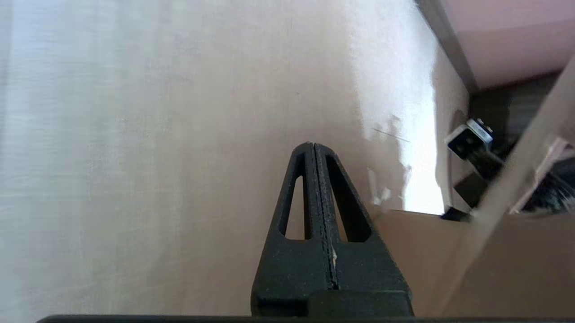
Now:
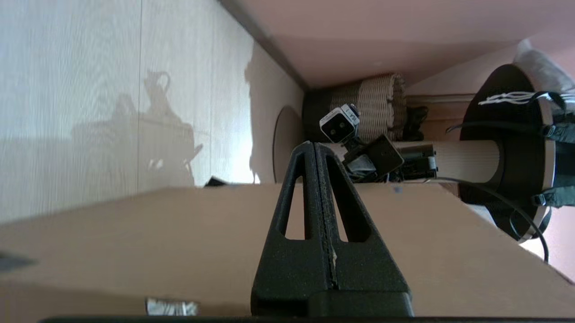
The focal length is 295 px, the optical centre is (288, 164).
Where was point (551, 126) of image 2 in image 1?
out of view
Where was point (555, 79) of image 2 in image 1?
out of view
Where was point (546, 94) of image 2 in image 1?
out of view
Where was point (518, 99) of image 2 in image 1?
out of view
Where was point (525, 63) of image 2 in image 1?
out of view
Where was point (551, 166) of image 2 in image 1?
out of view
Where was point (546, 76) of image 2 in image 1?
out of view
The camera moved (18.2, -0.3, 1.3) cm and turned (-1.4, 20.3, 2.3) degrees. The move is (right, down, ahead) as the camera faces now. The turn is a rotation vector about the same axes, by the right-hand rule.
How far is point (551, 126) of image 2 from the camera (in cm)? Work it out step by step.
Match in image 1: out of view, so can't triangulate
Estimated depth ≈ 63.9 cm
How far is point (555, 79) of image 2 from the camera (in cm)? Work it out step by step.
Match in image 1: out of view, so can't triangulate
Estimated depth ≈ 70.6 cm
